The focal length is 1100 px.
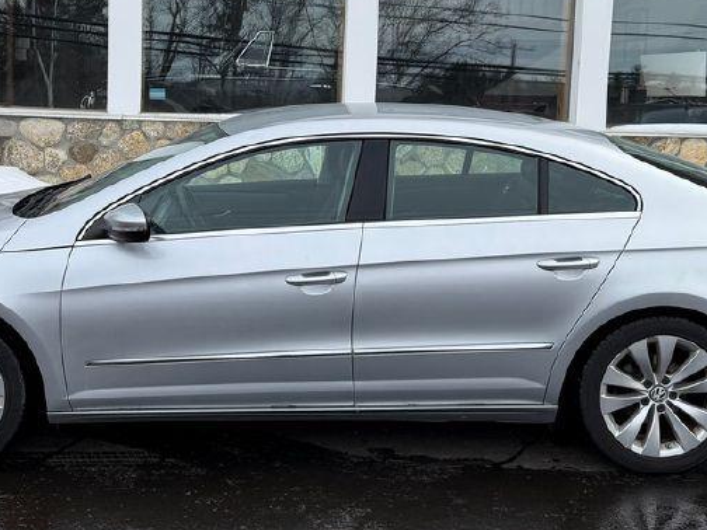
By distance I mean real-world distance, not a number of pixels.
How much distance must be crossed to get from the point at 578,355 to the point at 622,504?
0.63 m

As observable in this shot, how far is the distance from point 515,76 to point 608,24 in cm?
106

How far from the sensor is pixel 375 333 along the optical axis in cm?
463

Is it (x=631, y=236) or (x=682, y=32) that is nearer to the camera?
(x=631, y=236)

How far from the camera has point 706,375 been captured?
483cm

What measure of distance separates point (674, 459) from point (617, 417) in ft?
0.94

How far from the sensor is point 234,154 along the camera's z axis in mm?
4759

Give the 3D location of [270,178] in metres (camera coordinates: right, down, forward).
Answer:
(-0.37, -0.38, 4.83)

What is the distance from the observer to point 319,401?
4.70 meters

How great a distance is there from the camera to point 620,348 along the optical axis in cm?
477

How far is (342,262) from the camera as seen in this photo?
15.1 feet

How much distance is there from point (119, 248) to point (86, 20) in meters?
6.89

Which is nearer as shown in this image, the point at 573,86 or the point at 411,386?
the point at 411,386

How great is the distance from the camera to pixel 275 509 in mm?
4398

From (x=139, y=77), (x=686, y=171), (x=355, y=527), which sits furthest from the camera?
(x=139, y=77)

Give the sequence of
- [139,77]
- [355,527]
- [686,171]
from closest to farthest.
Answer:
1. [355,527]
2. [686,171]
3. [139,77]

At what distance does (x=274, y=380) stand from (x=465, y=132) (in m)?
1.37

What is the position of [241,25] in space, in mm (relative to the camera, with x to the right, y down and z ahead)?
(-1139, -2447, 11087)

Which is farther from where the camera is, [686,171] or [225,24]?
[225,24]

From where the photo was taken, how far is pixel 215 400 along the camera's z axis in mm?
4650

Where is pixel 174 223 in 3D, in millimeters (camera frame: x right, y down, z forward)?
(-766, -178, 4680)

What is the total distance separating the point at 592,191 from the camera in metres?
4.83

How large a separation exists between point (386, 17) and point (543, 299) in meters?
7.08
